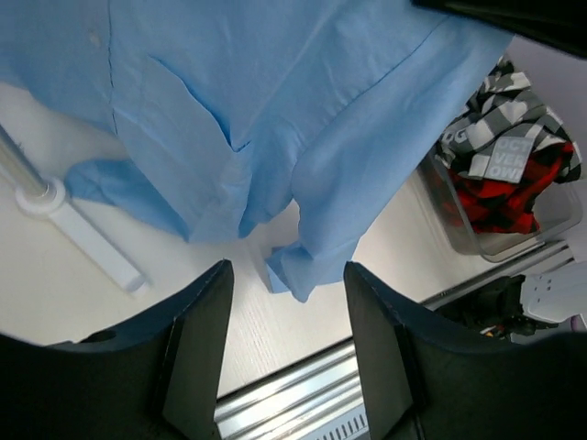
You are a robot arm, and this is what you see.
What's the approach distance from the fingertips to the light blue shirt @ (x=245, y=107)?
About 0.109 m.
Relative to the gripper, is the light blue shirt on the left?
Yes.
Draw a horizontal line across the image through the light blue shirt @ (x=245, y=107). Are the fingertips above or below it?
Below.
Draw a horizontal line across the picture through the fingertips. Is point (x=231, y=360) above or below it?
Below.
